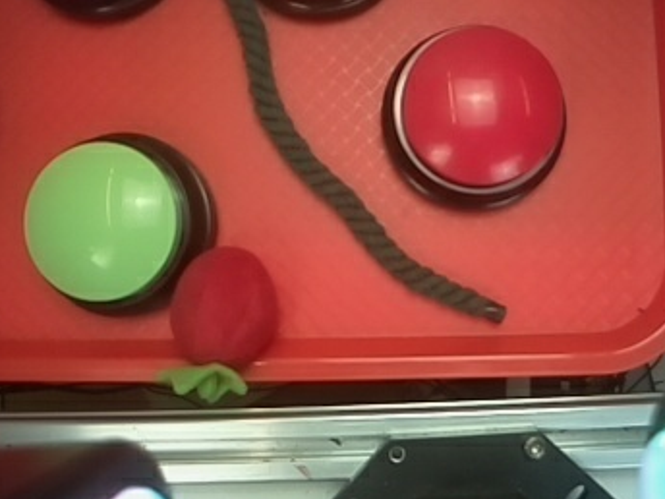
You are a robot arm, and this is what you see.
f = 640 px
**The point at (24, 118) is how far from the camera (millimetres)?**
roughly 324 millimetres

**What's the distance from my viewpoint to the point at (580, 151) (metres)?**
roughly 0.295 metres

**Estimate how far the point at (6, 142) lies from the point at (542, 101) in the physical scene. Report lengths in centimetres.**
roughly 25.7 centimetres

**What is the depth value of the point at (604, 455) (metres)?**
roughly 0.267 metres

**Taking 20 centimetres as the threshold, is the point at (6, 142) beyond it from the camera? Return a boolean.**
true

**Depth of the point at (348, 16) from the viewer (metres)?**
roughly 0.311 metres

